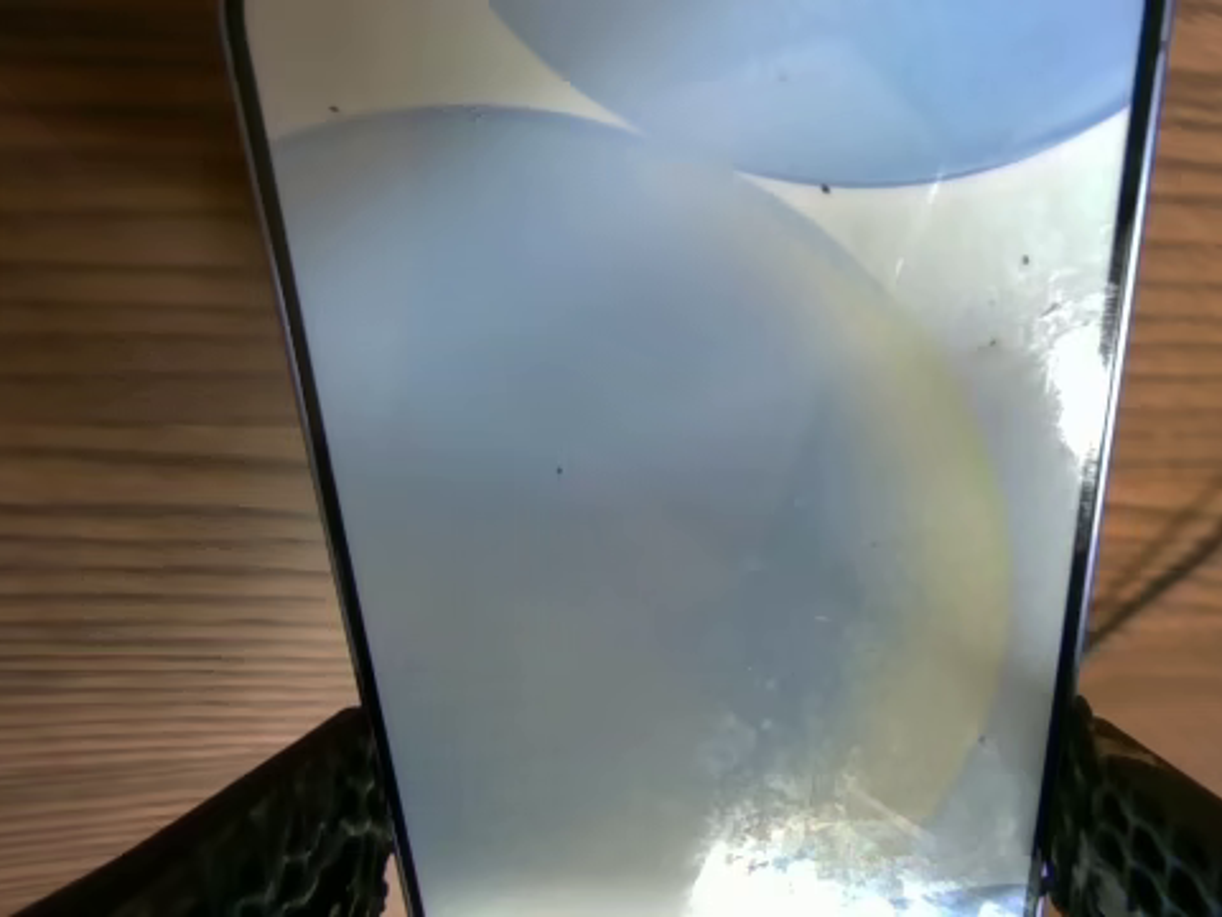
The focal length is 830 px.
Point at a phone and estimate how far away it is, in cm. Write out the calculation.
Pixel: (701, 245)
Endpoints: (314, 458), (1106, 458)
Size in pixels = 1106 − 314 = 792 px
True size ≈ 7.5 cm
Distance from the camera = focal length × true size / size in pixels = 830 × 7.5 / 792 = 7.9 cm
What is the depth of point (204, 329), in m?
0.116
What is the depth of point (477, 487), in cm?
7.8
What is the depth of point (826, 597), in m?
0.083
